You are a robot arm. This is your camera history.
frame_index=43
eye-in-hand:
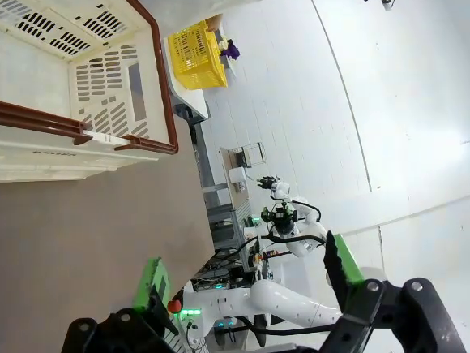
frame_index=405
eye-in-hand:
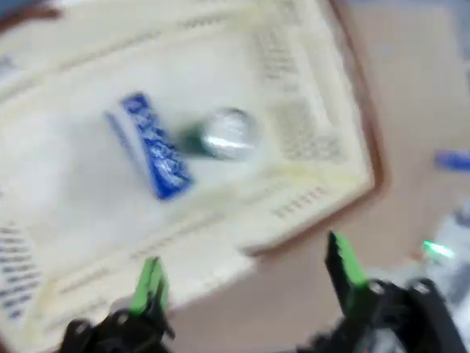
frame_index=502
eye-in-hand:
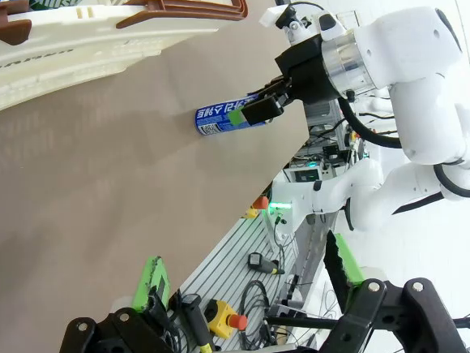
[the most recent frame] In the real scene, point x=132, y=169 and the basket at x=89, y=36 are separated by 0.25 m, point to point.
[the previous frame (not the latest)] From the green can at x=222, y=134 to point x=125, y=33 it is 0.14 m.
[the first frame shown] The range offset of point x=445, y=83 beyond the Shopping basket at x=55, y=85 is 2.86 m.
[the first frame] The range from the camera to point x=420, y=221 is 3.55 m.
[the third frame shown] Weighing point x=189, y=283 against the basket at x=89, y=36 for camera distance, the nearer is the basket at x=89, y=36.
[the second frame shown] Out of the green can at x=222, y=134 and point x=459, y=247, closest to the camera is the green can at x=222, y=134.
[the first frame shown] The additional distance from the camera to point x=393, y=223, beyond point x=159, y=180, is 2.83 m.
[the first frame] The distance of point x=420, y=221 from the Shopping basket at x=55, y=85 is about 4.35 m.
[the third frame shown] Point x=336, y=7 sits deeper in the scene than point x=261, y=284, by 2.27 m.
